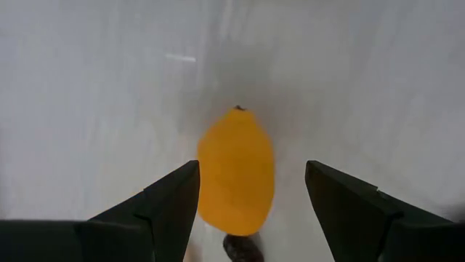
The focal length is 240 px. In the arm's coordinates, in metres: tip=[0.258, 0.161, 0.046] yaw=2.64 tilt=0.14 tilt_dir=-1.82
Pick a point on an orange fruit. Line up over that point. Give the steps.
Orange fruit: pixel (236, 171)
Going straight down, the gripper lands at: (255, 167)
Error right in the image ≈ -0.010 m
Error up in the image ≈ -0.001 m
Image right, in the arm's axes = (cos(yaw), sin(yaw)) = (cos(2.64), sin(2.64)) = (-0.877, 0.481)
Image up, in the arm's axes = (-sin(yaw), cos(yaw)) = (-0.481, -0.877)
Move = error right × image right + error up × image up = -0.010 × (-0.877, 0.481) + (-0.001) × (-0.481, -0.877) = (0.009, -0.004) m
Goal = tip + move = (0.258, 0.161) + (0.009, -0.004) = (0.267, 0.157) m
Distance to move = √(0.009² + (-0.004)²) = 0.010 m
Lined up to begin with (within 0.02 m)? 0.010 < 0.02, so yes
